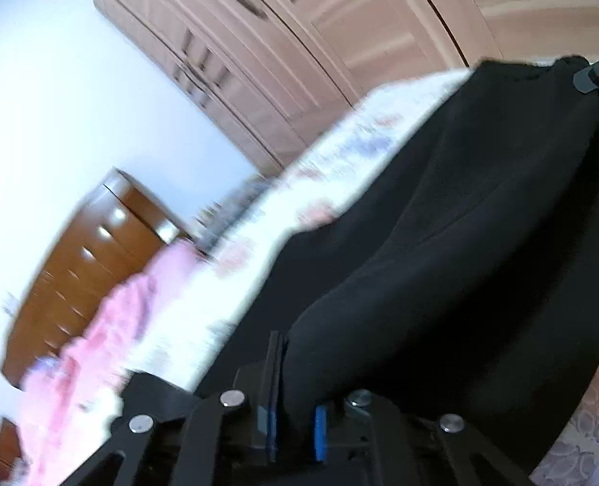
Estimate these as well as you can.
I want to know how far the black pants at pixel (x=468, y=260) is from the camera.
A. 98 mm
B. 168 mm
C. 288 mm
A
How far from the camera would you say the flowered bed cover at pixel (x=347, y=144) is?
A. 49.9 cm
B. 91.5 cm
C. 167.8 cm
A
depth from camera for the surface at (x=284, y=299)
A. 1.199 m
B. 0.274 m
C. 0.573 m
B
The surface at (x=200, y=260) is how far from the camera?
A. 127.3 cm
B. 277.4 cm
A
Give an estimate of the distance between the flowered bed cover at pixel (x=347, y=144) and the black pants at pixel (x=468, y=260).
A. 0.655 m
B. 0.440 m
B
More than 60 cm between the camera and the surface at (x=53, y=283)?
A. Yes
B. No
A
